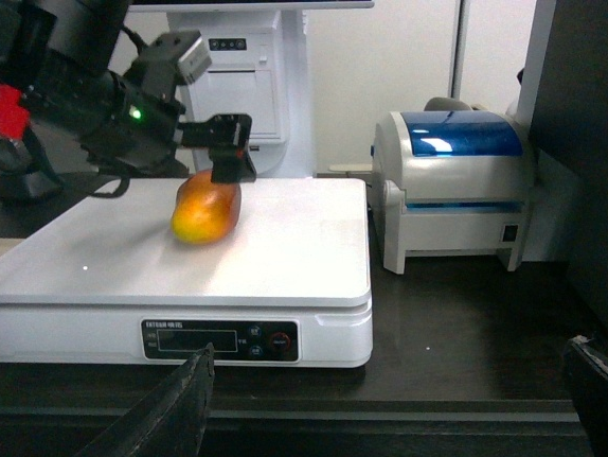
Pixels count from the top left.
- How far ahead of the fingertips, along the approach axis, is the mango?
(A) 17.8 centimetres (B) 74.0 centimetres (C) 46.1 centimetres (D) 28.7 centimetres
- D
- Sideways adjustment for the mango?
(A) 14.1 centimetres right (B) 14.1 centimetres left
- B
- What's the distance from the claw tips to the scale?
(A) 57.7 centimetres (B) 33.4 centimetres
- B
